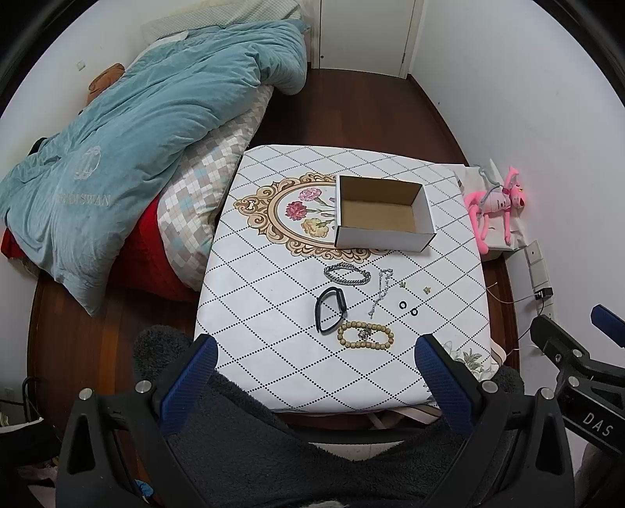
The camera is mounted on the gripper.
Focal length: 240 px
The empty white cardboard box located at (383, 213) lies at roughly 0.483 m from the camera.
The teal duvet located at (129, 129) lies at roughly 0.342 m from the camera.
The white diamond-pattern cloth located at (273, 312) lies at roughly 0.400 m from the camera.
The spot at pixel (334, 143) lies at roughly 1.220 m from the camera.
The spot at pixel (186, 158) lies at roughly 0.496 m from the camera.
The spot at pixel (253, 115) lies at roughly 0.653 m from the camera.
